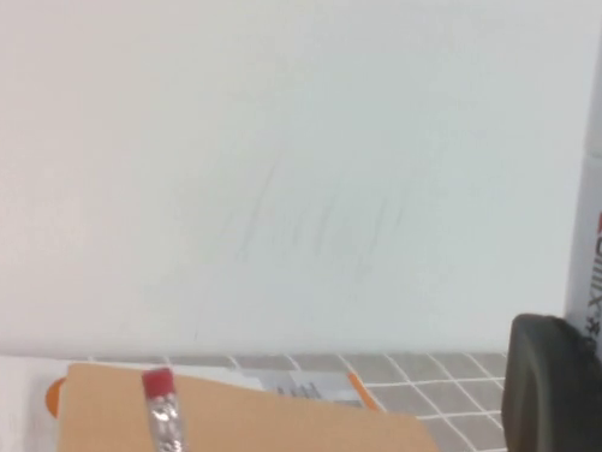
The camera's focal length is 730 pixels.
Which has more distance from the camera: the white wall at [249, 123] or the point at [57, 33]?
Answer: That's the white wall at [249, 123].
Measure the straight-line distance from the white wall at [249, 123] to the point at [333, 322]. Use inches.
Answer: Around 7.1 inches.
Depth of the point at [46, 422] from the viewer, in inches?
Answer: About 15.2 inches from the camera.
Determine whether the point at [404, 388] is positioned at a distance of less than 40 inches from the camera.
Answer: yes
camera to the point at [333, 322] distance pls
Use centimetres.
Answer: The camera is 54.2 centimetres from the point at [333, 322].
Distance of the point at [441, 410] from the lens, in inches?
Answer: Depth: 20.8 inches.
